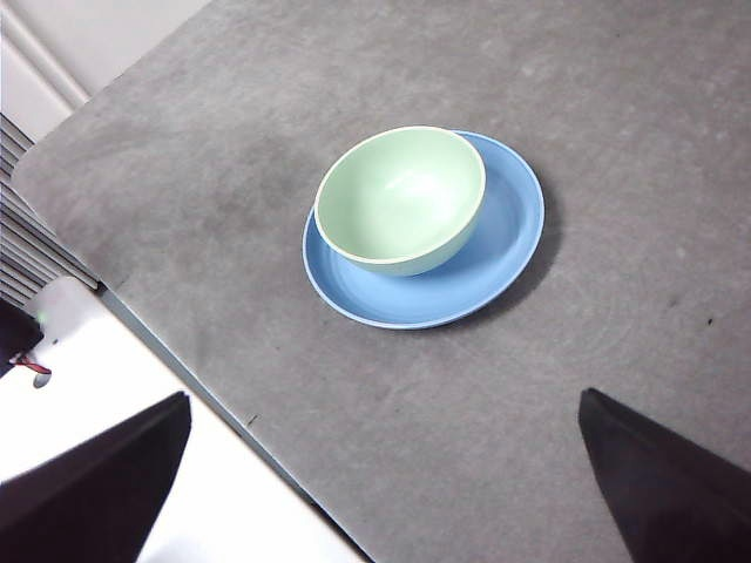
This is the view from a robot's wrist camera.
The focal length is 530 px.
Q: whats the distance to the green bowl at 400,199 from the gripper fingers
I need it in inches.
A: 13.9
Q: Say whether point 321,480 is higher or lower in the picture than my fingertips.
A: lower
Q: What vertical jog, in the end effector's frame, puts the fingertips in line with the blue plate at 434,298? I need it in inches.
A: down 3.5
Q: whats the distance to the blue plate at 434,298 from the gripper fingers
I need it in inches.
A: 11.3
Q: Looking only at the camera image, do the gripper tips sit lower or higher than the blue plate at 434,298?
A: lower
